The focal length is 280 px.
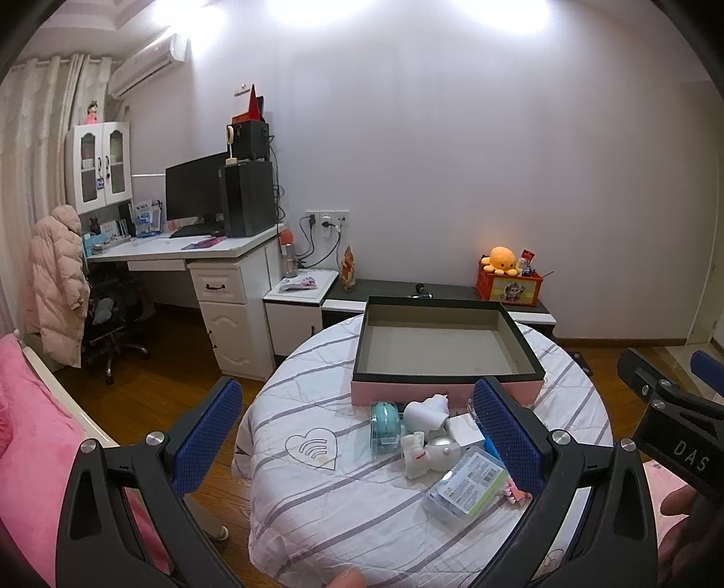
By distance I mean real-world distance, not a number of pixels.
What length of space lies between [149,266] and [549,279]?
2.277 meters

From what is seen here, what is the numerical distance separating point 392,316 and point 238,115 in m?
1.256

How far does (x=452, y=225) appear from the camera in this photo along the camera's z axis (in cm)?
139.1

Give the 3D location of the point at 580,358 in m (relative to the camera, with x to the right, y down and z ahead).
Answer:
(1.506, 0.403, 1.381)

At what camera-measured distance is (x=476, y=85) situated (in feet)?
3.403

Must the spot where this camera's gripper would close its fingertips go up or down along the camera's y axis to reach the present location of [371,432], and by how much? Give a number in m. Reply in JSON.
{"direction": "down", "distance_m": 0.114}

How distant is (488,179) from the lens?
124.9 centimetres

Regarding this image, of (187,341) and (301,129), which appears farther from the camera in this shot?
(187,341)

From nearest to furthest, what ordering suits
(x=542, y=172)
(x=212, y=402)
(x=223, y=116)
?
(x=212, y=402), (x=542, y=172), (x=223, y=116)

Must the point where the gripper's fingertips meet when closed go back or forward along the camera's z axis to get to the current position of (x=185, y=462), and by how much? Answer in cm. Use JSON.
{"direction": "back", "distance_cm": 7.1}

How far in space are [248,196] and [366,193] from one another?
607 mm

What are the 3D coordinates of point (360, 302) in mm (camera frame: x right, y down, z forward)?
(26, 20, 1336)

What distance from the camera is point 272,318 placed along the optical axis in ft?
4.482

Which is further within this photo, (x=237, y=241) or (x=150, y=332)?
(x=150, y=332)

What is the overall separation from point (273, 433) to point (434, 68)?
64.43 inches

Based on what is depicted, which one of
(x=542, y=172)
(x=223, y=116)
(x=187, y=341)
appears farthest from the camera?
(x=187, y=341)

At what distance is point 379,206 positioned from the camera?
4.661ft

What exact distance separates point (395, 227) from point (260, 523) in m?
1.415

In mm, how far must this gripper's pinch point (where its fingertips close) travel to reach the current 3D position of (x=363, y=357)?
332

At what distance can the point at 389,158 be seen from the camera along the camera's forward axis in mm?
1303

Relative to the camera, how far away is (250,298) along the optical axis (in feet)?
3.986

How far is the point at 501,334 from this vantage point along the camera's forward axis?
0.496 meters

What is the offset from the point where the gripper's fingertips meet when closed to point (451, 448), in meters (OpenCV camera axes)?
(0.105, 0.127, 0.126)

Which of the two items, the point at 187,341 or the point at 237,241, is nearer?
the point at 237,241

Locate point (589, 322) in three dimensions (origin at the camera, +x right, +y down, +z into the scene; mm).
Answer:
(1638, 171, 1433)

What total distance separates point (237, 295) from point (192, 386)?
25.88 inches

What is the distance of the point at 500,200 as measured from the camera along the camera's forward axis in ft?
4.199
